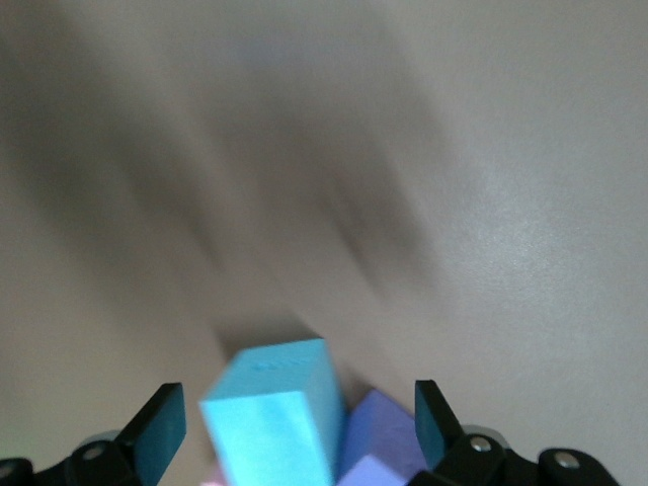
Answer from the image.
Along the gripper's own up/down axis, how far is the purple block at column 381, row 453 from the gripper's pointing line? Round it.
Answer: down: 0.05 metres
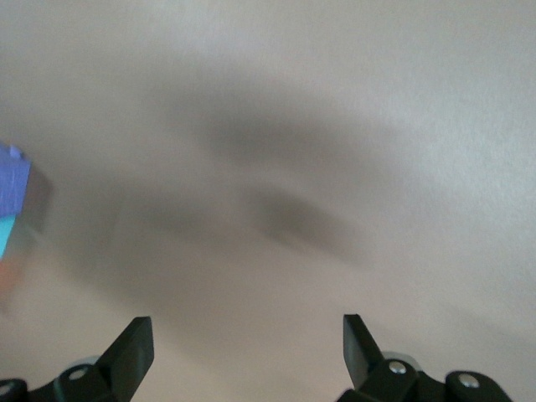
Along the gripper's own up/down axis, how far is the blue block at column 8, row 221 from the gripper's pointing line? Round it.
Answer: up: 0.02 metres
